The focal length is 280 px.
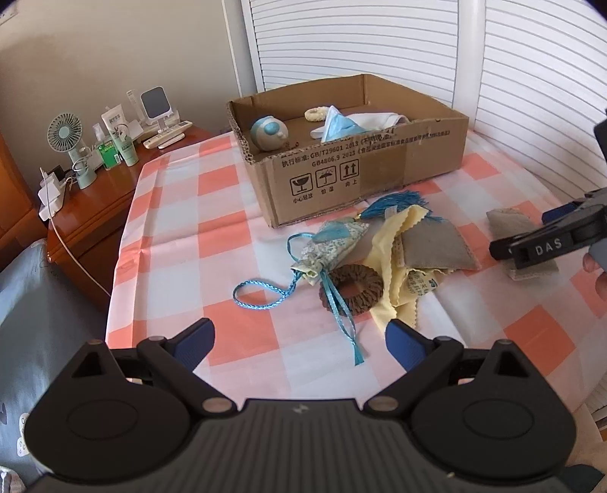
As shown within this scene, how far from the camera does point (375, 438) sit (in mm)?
48

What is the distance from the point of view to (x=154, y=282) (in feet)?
0.826

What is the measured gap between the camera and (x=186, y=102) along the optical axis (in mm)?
829

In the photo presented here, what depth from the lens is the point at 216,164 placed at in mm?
394

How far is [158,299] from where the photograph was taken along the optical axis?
23.9 centimetres

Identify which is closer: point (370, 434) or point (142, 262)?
point (370, 434)

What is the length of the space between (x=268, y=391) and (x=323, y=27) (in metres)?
0.799

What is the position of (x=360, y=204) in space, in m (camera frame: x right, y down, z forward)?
(0.064, -0.054, 0.290)

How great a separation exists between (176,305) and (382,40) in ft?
2.152

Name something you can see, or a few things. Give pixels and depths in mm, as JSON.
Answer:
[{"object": "brown ribbed scrunchie", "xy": [351, 290], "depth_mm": 212}]

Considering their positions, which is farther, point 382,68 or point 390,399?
point 382,68

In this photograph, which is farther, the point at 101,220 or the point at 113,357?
the point at 101,220

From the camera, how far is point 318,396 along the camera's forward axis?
17.2 cm

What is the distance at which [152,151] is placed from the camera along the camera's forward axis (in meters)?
0.621

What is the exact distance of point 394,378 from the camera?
0.563 ft

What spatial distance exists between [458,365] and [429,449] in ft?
0.154

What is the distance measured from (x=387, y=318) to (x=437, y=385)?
0.417 feet

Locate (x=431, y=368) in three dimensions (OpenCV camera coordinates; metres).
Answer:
(0.039, 0.034, 0.073)
